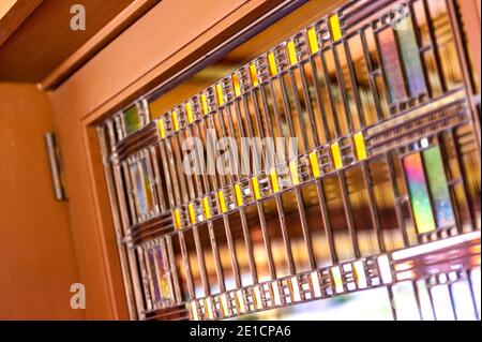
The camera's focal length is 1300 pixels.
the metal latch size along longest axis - 8 centimetres.
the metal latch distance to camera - 161 centimetres.
